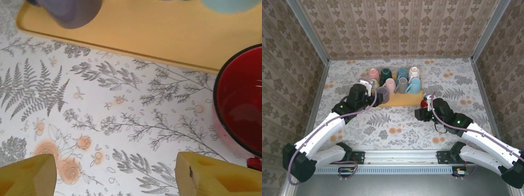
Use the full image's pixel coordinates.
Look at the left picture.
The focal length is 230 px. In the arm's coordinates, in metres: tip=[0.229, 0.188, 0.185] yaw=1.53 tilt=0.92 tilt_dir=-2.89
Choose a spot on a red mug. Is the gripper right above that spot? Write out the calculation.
Red mug: at (258, 104)
Going straight down, the gripper lands at: (170, 172)
Error right in the image ≈ 0.098 m
Error up in the image ≈ 0.062 m
Image right, in the arm's axes = (cos(yaw), sin(yaw)) = (cos(1.53), sin(1.53)) = (0.041, 0.999)
Image up, in the arm's axes = (-sin(yaw), cos(yaw)) = (-0.999, 0.041)
Move = error right × image right + error up × image up = 0.098 × (0.041, 0.999) + 0.062 × (-0.999, 0.041) = (-0.058, 0.100) m
Goal = tip + move = (0.229, 0.188) + (-0.058, 0.100) = (0.171, 0.288) m
Distance to move = √((-0.058)² + 0.100²) = 0.116 m
Lined up (within 0.02 m)? 0.116 ≥ 0.02, so no
